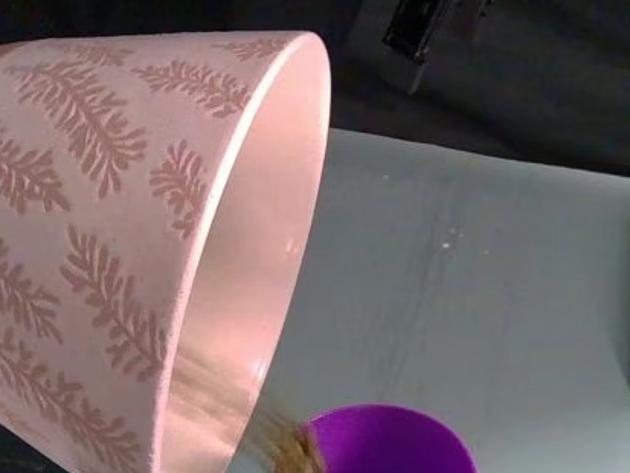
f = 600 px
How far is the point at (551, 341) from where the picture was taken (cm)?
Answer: Approximately 80.7 cm.
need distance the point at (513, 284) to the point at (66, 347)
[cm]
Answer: It comes to 80.4 cm.
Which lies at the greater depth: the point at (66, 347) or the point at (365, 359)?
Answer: The point at (365, 359) lies farther out.
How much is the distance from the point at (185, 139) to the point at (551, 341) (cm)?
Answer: About 79.5 cm apart.
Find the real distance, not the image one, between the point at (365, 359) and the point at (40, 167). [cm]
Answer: Somewhere around 70.7 cm.
